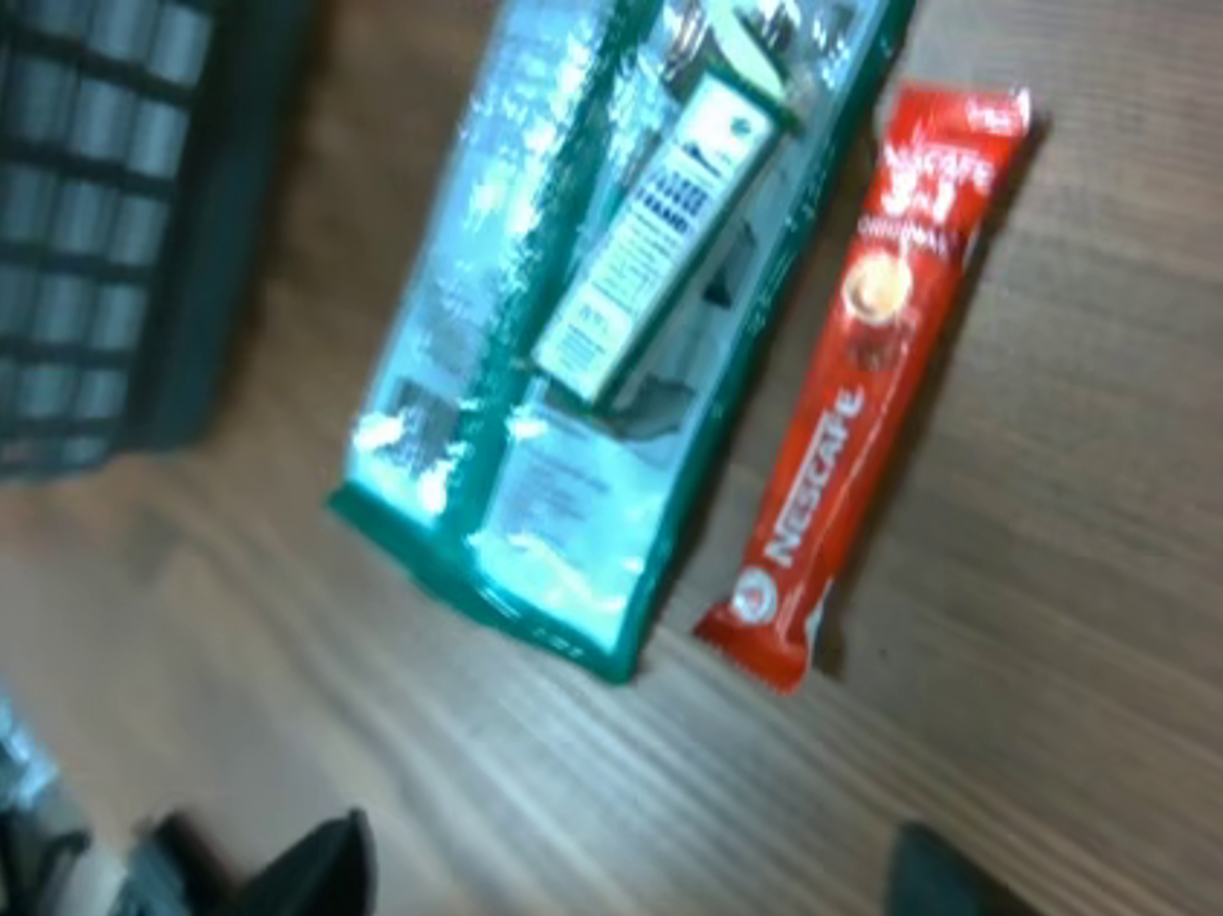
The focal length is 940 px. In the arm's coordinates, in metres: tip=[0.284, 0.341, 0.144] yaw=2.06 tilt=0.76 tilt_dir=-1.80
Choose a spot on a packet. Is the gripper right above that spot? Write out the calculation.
Packet: pixel (963, 128)
Spot straight below the gripper: (1009, 694)
Gap right in the image: about -0.006 m
Gap up in the image: about 0.133 m
Image right, in the arm's axes = (cos(yaw), sin(yaw)) = (cos(2.06), sin(2.06)) = (-0.470, 0.883)
Image up, in the arm's axes = (-sin(yaw), cos(yaw)) = (-0.883, -0.470)
Move = gap right * image right + gap up * image up = -0.006 * (-0.470, 0.883) + 0.133 * (-0.883, -0.470) = (-0.115, -0.068) m
Goal = tip + move = (0.284, 0.341) + (-0.115, -0.068) = (0.169, 0.273) m
Length of the move = sqrt((-0.115)^2 + (-0.068)^2) = 0.134 m
Lined up (within 0.02 m)? 0.134 >= 0.02, so no
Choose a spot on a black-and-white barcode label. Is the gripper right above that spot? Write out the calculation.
Black-and-white barcode label: pixel (717, 140)
Spot straight below the gripper: (1009, 694)
Gap right in the image: about -0.056 m
Gap up in the image: about 0.132 m
Image right, in the arm's axes = (cos(yaw), sin(yaw)) = (cos(2.06), sin(2.06)) = (-0.470, 0.883)
Image up, in the arm's axes = (-sin(yaw), cos(yaw)) = (-0.883, -0.470)
Move = gap right * image right + gap up * image up = -0.056 * (-0.470, 0.883) + 0.132 * (-0.883, -0.470) = (-0.090, -0.111) m
Goal = tip + move = (0.284, 0.341) + (-0.090, -0.111) = (0.194, 0.230) m
Length of the move = sqrt((-0.090)^2 + (-0.111)^2) = 0.143 m
Lined up (within 0.02 m)? 0.143 >= 0.02, so no
